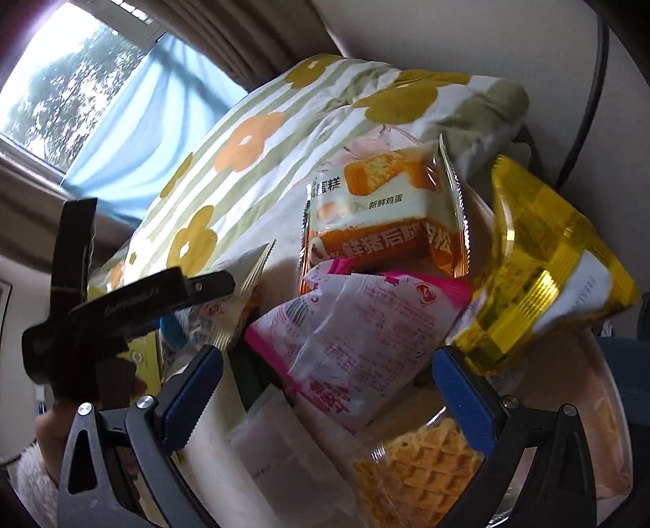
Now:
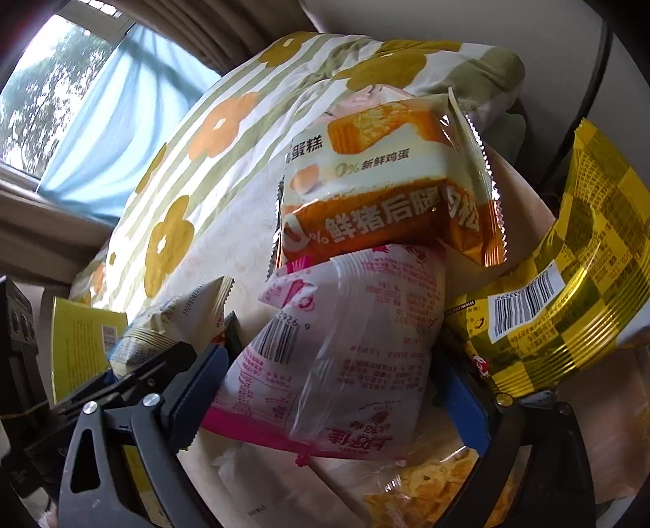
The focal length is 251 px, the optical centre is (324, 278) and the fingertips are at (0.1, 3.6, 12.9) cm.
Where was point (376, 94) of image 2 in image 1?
[386, 135]
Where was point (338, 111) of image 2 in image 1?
[354, 147]
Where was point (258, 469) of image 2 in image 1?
[267, 435]
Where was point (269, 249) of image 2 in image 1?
[296, 261]
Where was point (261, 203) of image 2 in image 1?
[287, 221]
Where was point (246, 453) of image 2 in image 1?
[259, 421]
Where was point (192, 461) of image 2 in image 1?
[204, 438]
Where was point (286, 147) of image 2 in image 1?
[309, 173]
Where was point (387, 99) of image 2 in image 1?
[393, 142]
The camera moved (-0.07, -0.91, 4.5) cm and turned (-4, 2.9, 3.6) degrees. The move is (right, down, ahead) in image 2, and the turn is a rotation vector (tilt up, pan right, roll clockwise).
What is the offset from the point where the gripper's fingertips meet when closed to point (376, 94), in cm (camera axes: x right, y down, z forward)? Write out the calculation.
Match in image 1: (386, 135)
Lens distortion: too large to triangulate
Depth ≈ 15.4 cm
Right of the camera ≈ 4.1 cm
Down from the camera ≈ -14.4 cm
Offset = (right, down, depth) − fingertips = (4.1, -14.4, 15.4) − (0.1, 3.6, 12.9) = (4.0, -18.0, 2.5) cm
If I closed now, would that point be between the fingertips? no
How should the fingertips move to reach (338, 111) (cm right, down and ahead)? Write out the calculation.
Match in image 1: (354, 147)
Lens distortion: too large to triangulate
Depth ≈ 16.9 cm
Right of the camera ≈ 1.1 cm
Down from the camera ≈ -13.5 cm
Offset = (right, down, depth) − fingertips = (1.1, -13.5, 16.9) − (0.1, 3.6, 12.9) = (1.0, -17.1, 4.0) cm
If I closed now, would that point be between the fingertips? no
